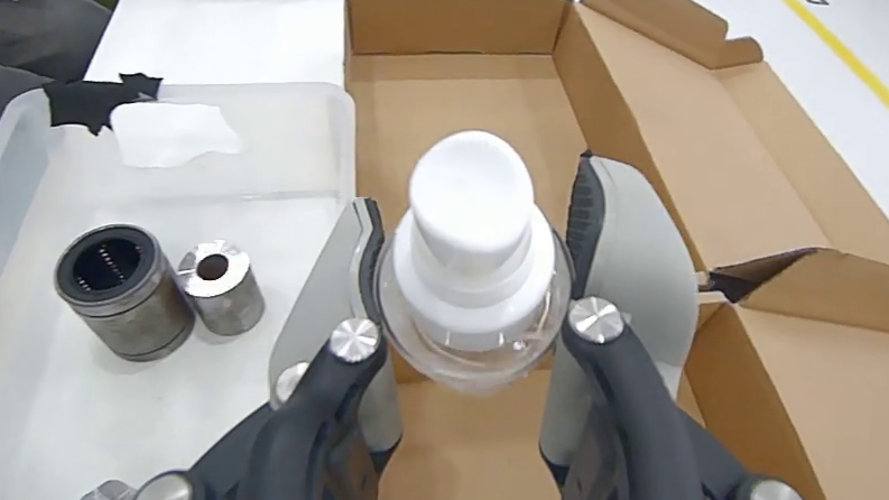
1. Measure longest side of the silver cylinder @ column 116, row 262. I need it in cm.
8.2 centimetres
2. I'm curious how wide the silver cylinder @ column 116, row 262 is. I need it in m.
0.052 metres
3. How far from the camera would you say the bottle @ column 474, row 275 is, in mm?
86 millimetres
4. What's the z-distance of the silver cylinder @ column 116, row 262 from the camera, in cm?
30.6 centimetres
